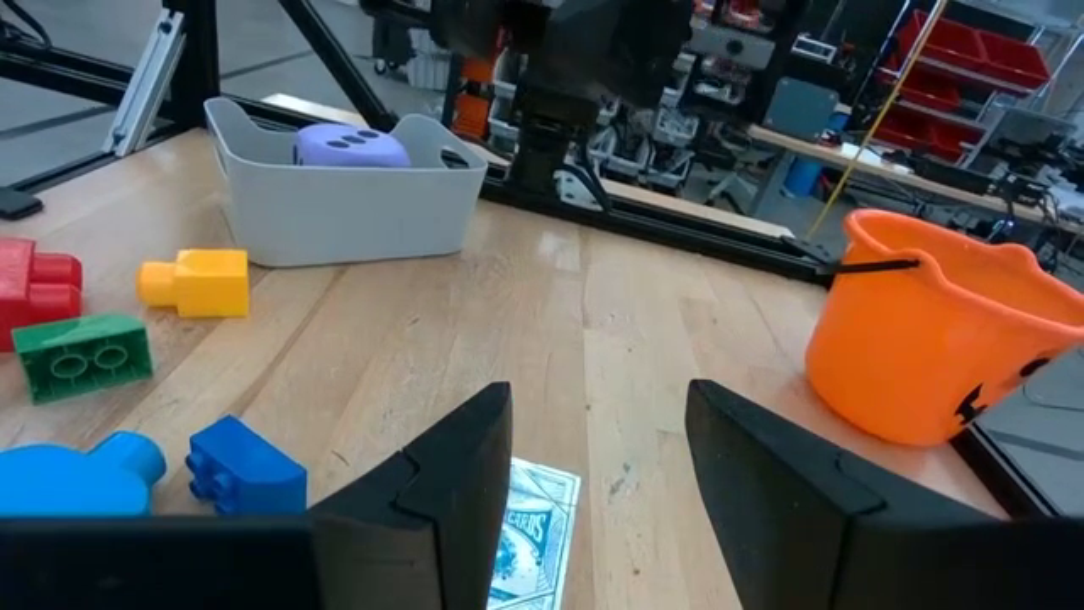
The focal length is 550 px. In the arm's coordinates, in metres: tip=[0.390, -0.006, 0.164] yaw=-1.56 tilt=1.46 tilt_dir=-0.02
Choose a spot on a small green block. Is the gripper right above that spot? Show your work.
Small green block: pixel (85, 354)
Spot straight below the gripper: below the picture
Gap right in the picture ≈ -0.209 m
Gap up in the picture ≈ 0.135 m
Picture right, in the arm's axes = (cos(yaw), sin(yaw)) = (cos(-1.56), sin(-1.56)) = (0.011, -1.000)
Picture up, in the arm's axes = (-sin(yaw), cos(yaw)) = (1.000, 0.011)
Move = gap right * picture right + gap up * picture up = -0.209 * (0.011, -1.000) + 0.135 * (1.000, 0.011) = (0.133, 0.210) m
New position = tip + move = (0.390, -0.006) + (0.133, 0.210) = (0.523, 0.204) m
Length of the move = sqrt(0.133^2 + 0.210^2) = 0.249 m
Lined up (within 0.02 m)? 0.249 >= 0.02, so no
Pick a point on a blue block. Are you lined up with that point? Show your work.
Blue block: pixel (246, 475)
Spot straight below the gripper: below the picture
Gap right in the picture ≈ -0.104 m
Gap up in the picture ≈ 0.075 m
Picture right, in the arm's axes = (cos(yaw), sin(yaw)) = (cos(-1.56), sin(-1.56)) = (0.011, -1.000)
Picture up, in the arm's axes = (-sin(yaw), cos(yaw)) = (1.000, 0.011)
Move = gap right * picture right + gap up * picture up = -0.104 * (0.011, -1.000) + 0.075 * (1.000, 0.011) = (0.074, 0.105) m
New position = tip + move = (0.390, -0.006) + (0.074, 0.105) = (0.464, 0.099) m
Length of the move = sqrt(0.074^2 + 0.105^2) = 0.128 m
Lined up (within 0.02 m)? 0.128 >= 0.02, so no
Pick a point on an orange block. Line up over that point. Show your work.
Orange block: pixel (197, 285)
Spot straight below the gripper: below the picture
Gap right in the picture ≈ -0.194 m
Gap up in the picture ≈ 0.204 m
Picture right, in the arm's axes = (cos(yaw), sin(yaw)) = (cos(-1.56), sin(-1.56)) = (0.011, -1.000)
Picture up, in the arm's axes = (-sin(yaw), cos(yaw)) = (1.000, 0.011)
Move = gap right * picture right + gap up * picture up = -0.194 * (0.011, -1.000) + 0.204 * (1.000, 0.011) = (0.202, 0.196) m
New position = tip + move = (0.390, -0.006) + (0.202, 0.196) = (0.592, 0.190) m
Length of the move = sqrt(0.202^2 + 0.196^2) = 0.281 m
Lined up before the move (within 0.02 m)? 0.281 >= 0.02, so no
